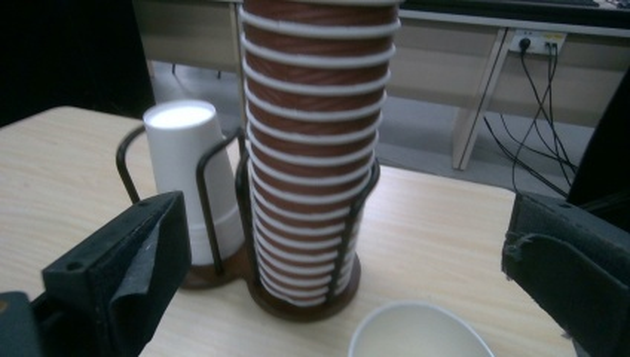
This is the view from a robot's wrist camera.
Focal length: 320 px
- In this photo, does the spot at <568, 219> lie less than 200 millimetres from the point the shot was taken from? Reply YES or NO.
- YES.
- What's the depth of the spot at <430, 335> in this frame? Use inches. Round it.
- The depth is 7 inches.
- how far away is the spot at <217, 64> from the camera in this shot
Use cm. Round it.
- Its depth is about 168 centimetres.
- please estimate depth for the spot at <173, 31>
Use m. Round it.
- About 1.67 metres from the camera.
